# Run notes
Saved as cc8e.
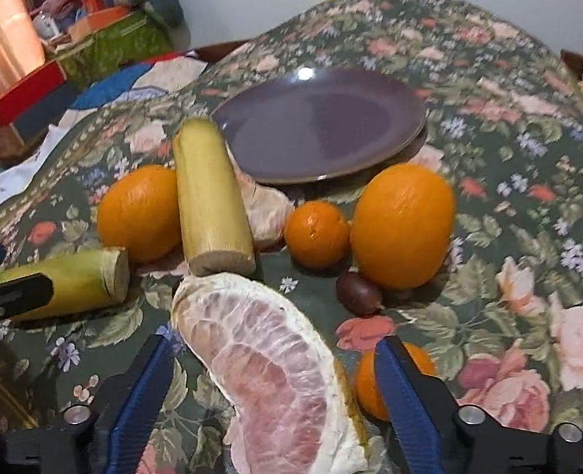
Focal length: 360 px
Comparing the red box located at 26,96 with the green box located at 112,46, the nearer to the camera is the red box.
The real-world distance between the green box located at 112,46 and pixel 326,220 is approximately 63.5 in.
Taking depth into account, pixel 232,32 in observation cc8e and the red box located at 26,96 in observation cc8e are 40.5 in apart.
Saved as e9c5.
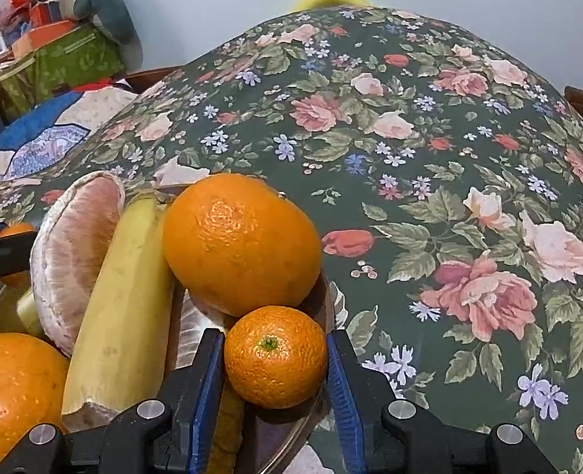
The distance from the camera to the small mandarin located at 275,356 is 4.2 in.
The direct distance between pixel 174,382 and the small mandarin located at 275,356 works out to 1.3 in.
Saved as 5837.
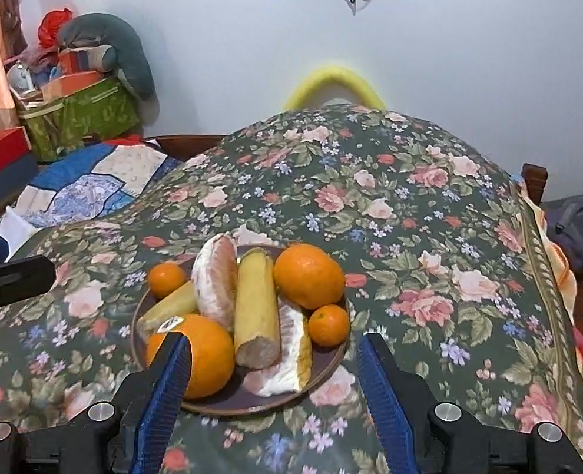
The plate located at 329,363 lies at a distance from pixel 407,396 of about 7.6 in.
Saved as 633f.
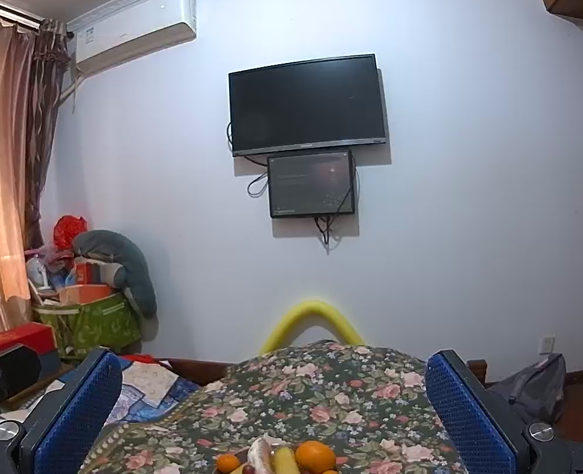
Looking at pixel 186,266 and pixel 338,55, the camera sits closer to pixel 338,55.
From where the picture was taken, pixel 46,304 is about 62.4 in away.
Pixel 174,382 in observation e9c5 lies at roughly 3.3 in from the camera.
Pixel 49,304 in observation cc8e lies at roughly 7.3 in from the camera.
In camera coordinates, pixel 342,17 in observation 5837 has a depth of 48.3 in.
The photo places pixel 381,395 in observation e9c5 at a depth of 3.2 in.
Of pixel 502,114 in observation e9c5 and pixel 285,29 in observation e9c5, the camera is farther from pixel 285,29 in observation e9c5.
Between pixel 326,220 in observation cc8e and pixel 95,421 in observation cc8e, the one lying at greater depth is pixel 326,220 in observation cc8e.
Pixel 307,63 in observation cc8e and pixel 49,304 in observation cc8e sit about 16.6 in from each other.
